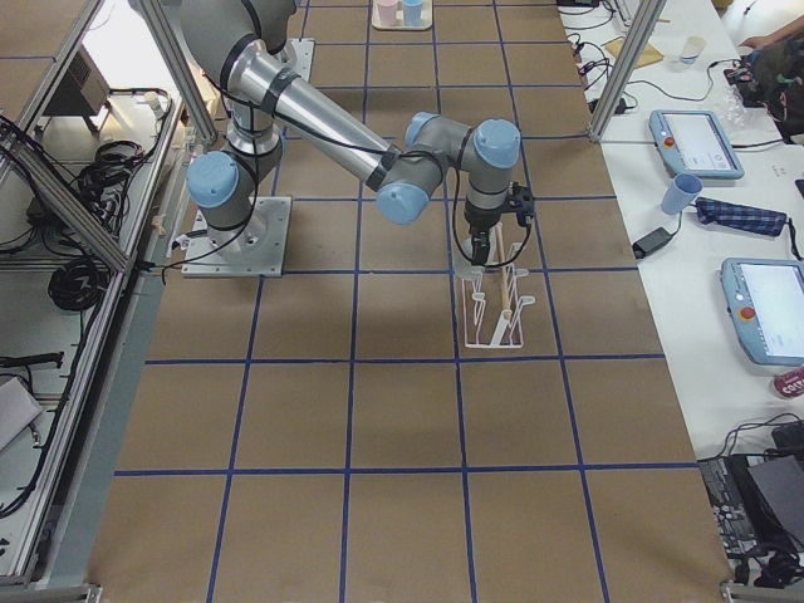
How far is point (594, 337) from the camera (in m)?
1.085
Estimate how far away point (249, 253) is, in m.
1.190
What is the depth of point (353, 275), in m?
1.179
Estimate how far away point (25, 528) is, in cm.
149.4
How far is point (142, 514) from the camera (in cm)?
90.7
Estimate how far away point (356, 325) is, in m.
1.109
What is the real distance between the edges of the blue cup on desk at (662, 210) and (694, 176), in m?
0.126
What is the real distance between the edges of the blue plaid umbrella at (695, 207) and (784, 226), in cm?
24.0
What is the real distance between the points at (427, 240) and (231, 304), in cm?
52.3
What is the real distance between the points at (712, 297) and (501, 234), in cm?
65.1
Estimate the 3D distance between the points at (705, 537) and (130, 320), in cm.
213.2
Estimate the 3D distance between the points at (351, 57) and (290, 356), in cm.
112.3
